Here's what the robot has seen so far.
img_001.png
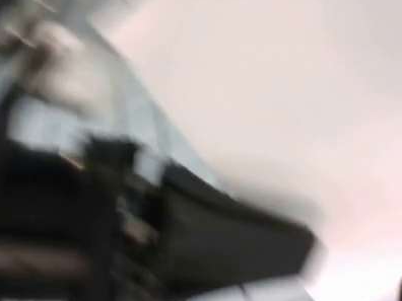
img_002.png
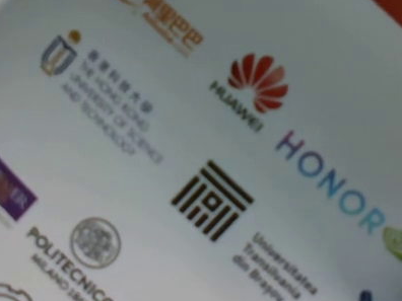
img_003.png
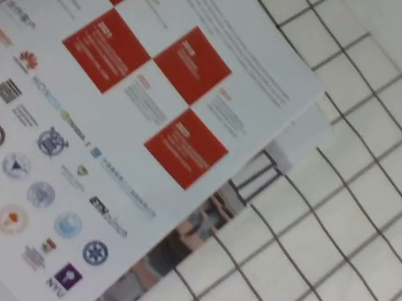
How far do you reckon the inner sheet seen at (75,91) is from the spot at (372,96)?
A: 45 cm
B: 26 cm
B

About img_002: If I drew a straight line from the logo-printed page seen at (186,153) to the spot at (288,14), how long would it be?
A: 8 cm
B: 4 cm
B

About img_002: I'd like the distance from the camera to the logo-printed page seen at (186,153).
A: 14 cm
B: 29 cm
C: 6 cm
A

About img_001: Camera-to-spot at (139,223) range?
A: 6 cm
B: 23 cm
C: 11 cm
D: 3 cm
B

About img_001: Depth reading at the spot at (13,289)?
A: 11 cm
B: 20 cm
B

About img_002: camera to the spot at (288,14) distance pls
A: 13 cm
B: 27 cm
A

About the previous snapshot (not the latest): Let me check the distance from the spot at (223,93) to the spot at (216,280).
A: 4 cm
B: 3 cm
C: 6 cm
A

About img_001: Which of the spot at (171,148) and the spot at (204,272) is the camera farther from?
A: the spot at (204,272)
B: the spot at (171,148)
B

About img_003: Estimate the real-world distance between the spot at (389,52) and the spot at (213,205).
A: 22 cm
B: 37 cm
A

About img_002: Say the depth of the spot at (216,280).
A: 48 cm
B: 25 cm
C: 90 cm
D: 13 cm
D

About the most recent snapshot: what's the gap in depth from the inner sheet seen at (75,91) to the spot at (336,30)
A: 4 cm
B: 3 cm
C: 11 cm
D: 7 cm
C

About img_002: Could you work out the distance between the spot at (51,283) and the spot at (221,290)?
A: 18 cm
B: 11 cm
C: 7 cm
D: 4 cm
D

